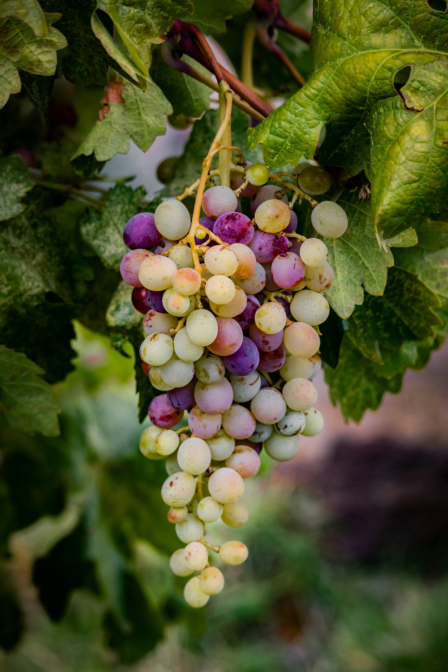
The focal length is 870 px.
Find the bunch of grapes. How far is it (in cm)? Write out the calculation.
Pixel: (228, 346)
Edges: (198, 605), (252, 165)
Size in the image = √((252 − 198)² + (605 − 165)²) = 443 px
Actual size ≈ 20.3 cm
Distance from the camera = focal length × actual size ÷ size in the image = 870 × 20.3 ÷ 443 = 39.9 cm
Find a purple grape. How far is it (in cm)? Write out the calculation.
Pixel: (243, 358)
Edges: (230, 372), (255, 345)
Size in the image = √((255 − 230)² + (372 − 345)²) = 37 px
Actual size ≈ 1.7 cm
Distance from the camera = focal length × actual size ÷ size in the image = 870 × 1.7 ÷ 37 = 40.0 cm
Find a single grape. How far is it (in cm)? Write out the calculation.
Pixel: (173, 219)
Edges: (166, 200), (179, 239)
Size in the image = √((179 − 166)² + (239 − 200)²) = 41 px
Actual size ≈ 1.8 cm
Distance from the camera = focal length × actual size ÷ size in the image = 870 × 1.8 ÷ 41 = 38.2 cm
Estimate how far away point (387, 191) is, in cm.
36.7
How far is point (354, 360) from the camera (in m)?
0.523
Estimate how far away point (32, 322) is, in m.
0.492
